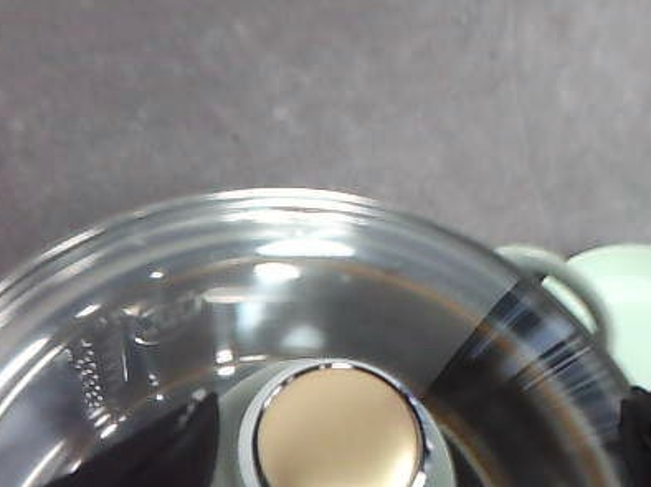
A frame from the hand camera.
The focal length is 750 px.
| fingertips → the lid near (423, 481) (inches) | 2 |
